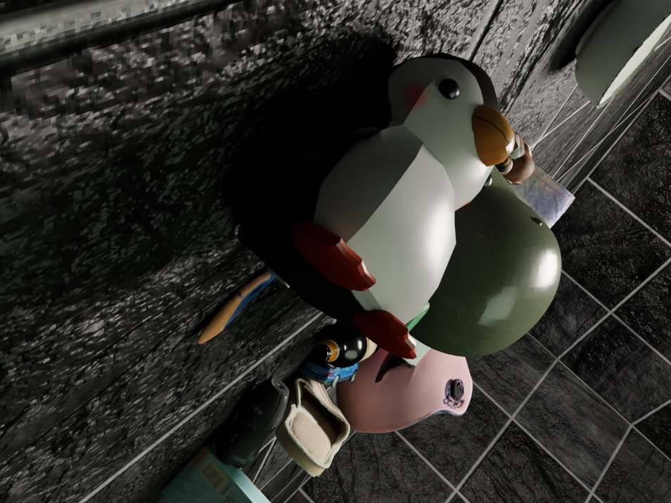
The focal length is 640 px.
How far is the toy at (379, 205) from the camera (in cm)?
41.6
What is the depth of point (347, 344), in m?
0.83
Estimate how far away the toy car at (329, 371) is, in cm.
93.6
